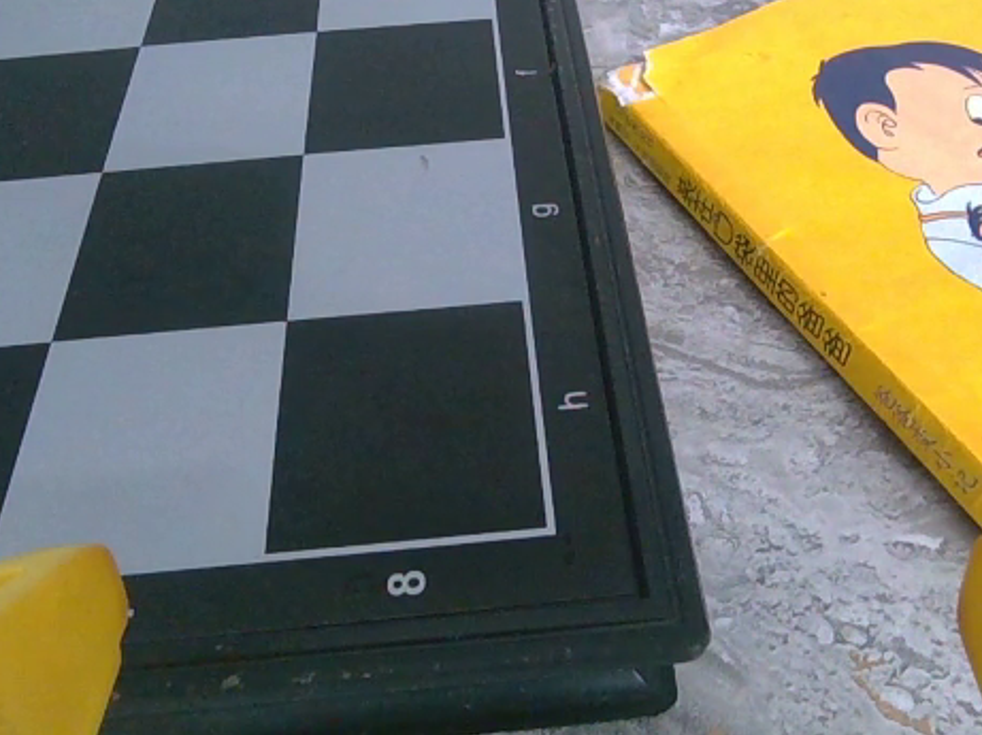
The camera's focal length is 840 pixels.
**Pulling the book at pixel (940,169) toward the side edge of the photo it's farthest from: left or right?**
left

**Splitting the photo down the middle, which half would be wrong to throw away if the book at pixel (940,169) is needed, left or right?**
right

